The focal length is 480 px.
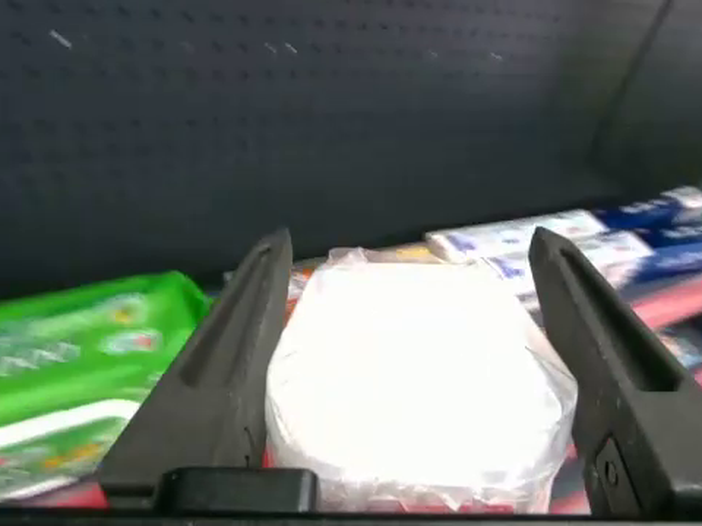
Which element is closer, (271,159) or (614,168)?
(271,159)

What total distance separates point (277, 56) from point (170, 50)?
4.00 inches

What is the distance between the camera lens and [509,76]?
62.8cm

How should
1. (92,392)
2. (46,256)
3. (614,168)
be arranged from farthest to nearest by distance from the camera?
(614,168), (46,256), (92,392)

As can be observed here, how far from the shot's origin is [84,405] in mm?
250

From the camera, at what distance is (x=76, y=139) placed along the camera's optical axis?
469 mm

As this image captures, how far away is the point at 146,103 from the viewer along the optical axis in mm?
474

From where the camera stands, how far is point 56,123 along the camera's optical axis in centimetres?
45.5

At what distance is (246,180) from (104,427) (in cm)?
35.1

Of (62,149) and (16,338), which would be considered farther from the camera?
(62,149)

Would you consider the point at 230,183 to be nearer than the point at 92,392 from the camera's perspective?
No

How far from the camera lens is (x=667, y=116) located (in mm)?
819

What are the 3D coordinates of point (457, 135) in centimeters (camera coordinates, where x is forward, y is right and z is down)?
(65.4, 14.4, -17.4)

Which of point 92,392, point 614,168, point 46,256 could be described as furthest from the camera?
point 614,168

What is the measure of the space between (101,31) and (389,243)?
334 mm

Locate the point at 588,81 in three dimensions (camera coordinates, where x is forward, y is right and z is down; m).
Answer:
(0.691, 0.347, -0.266)

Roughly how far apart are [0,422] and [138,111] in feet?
1.081

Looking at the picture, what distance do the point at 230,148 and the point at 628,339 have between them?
0.502 m

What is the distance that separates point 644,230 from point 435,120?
0.922 ft

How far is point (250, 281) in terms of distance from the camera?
4.20 inches

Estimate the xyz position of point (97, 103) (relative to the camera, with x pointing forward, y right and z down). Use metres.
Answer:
(0.457, -0.235, -0.149)

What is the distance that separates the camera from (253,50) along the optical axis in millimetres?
481

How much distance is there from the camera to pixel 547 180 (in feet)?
2.337
